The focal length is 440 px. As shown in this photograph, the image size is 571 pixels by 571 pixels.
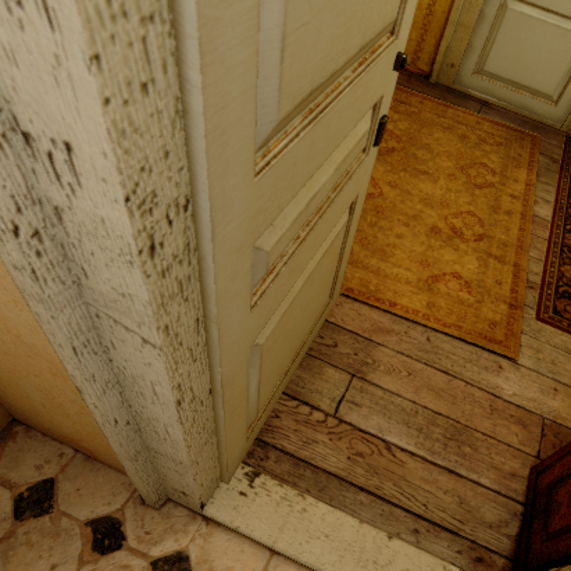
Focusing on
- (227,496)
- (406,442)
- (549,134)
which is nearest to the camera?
(227,496)

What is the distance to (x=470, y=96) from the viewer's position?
4.25 meters

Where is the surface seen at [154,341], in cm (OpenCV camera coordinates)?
(-22, 10, 80)

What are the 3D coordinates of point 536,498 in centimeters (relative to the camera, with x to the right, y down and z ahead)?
(103, 87, 161)

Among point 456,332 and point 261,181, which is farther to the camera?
point 456,332

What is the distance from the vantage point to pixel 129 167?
22.4 inches

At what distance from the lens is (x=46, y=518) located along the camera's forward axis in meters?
1.57

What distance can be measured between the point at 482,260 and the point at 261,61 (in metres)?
2.34

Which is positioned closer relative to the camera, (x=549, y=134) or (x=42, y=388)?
(x=42, y=388)

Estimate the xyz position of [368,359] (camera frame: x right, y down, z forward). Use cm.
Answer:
(42, 37, 213)

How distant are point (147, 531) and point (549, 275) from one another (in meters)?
2.60

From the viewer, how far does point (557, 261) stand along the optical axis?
9.03ft

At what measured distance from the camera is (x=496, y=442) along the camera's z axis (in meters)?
1.86

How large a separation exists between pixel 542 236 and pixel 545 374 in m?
1.20

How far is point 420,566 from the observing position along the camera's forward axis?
148cm

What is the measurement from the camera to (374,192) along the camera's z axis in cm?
304

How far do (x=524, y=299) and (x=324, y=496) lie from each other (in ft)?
5.53

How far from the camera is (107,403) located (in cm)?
102

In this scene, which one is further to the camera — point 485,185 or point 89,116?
point 485,185

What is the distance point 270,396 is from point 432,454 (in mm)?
758

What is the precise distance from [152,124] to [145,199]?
92 millimetres

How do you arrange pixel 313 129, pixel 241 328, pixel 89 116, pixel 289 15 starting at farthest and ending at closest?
pixel 241 328 > pixel 313 129 > pixel 289 15 > pixel 89 116

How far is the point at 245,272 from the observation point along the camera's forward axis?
0.95 meters
